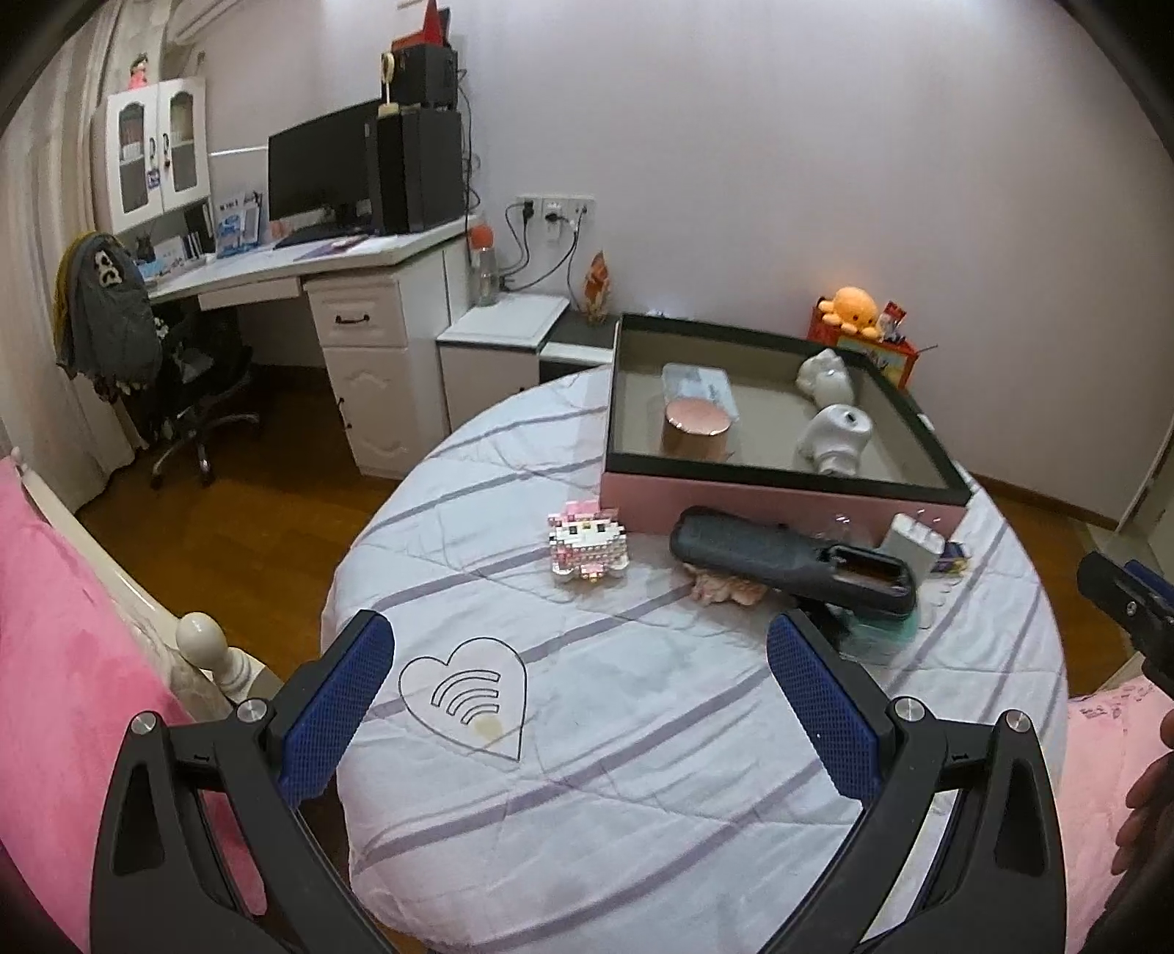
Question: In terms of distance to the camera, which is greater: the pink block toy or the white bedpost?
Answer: The white bedpost

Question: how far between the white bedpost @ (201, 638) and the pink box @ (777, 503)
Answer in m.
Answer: Approx. 0.567 metres

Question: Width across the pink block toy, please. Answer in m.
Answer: Approx. 0.043 metres

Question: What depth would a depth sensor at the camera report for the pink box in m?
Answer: Approx. 0.257 metres

